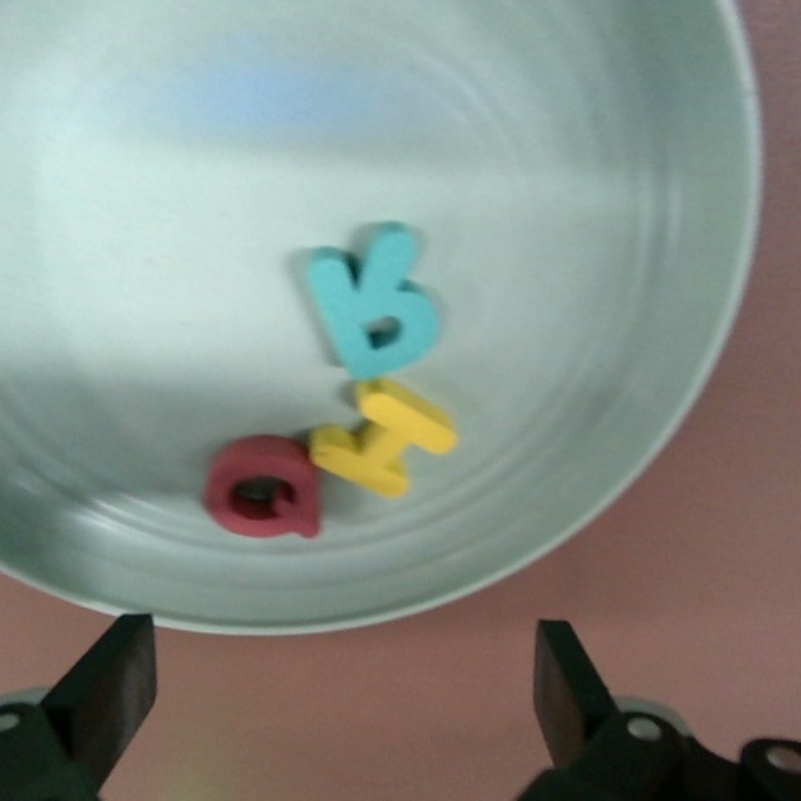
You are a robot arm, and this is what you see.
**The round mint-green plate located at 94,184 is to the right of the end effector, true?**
No.

